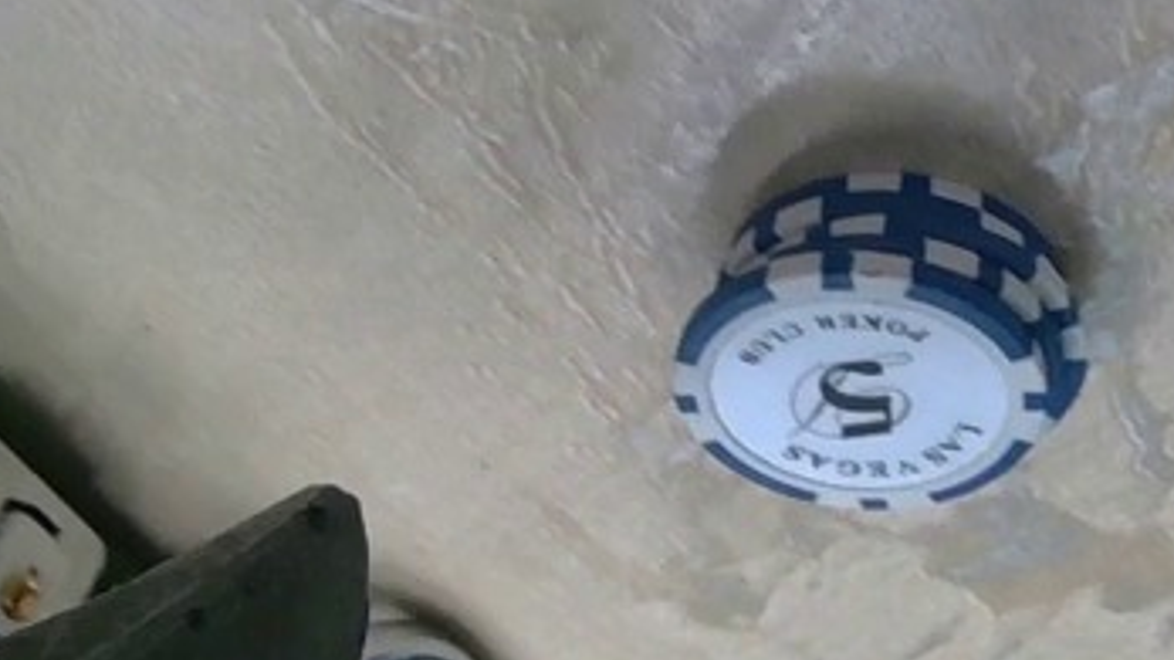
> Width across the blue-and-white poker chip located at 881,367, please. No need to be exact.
4 centimetres
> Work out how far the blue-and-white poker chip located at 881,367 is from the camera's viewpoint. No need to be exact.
15 centimetres
